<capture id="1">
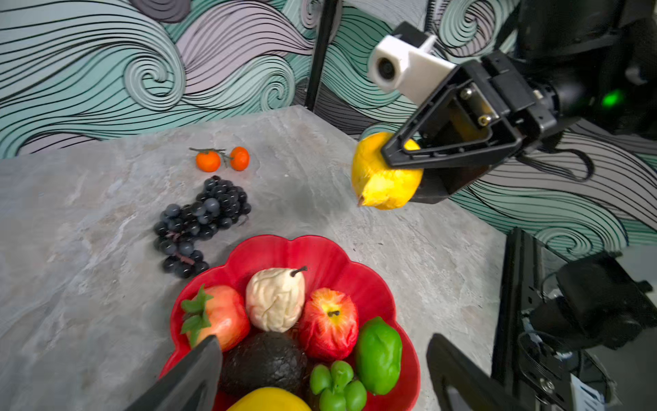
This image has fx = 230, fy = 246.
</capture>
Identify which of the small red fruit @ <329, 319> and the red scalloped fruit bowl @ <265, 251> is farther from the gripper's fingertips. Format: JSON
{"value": "red scalloped fruit bowl"}

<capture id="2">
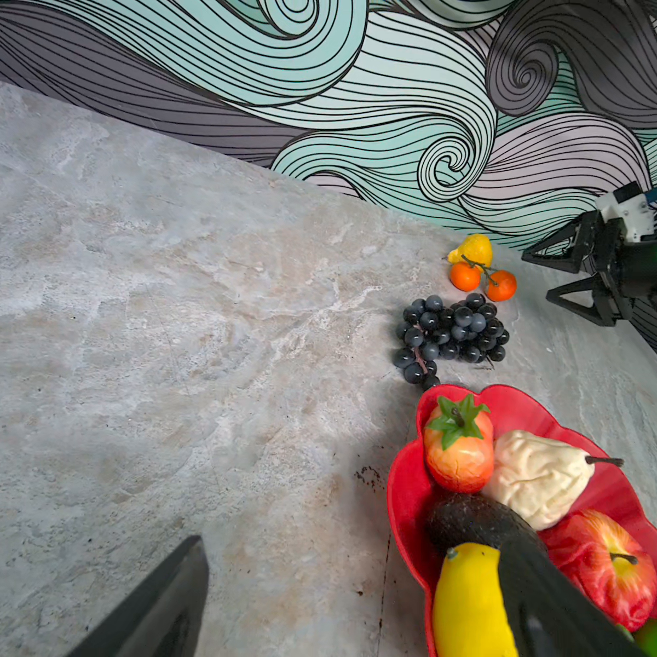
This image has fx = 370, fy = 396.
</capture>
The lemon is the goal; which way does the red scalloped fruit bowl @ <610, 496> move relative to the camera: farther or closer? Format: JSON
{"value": "closer"}

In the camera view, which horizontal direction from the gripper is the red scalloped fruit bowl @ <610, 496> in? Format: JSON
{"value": "right"}

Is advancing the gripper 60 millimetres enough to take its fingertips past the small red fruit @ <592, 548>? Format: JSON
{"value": false}

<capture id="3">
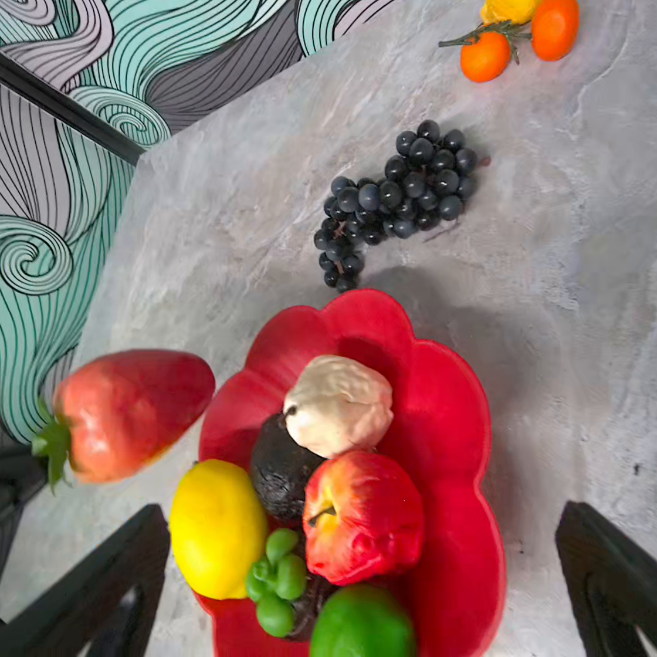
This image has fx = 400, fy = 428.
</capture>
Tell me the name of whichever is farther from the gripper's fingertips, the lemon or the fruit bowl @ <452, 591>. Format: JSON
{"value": "lemon"}

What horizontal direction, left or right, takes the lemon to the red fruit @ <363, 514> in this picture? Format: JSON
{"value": "right"}

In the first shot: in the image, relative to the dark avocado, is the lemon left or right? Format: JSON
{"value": "right"}

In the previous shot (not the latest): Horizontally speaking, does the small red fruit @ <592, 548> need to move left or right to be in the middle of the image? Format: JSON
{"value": "left"}

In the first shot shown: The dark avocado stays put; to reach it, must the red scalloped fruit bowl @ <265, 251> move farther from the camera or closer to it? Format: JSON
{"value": "closer"}

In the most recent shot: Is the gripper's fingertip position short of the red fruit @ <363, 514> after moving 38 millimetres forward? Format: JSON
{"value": true}

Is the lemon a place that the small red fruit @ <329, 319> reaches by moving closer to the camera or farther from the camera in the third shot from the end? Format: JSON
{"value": "closer"}

